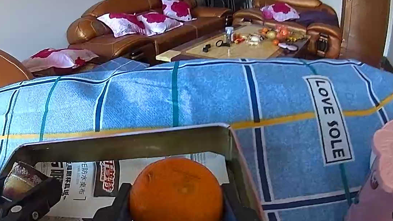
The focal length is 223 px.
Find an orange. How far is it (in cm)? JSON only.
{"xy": [176, 201], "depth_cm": 9.1}
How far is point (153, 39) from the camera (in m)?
1.97
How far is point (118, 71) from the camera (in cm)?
25.5
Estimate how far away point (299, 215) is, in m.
0.14
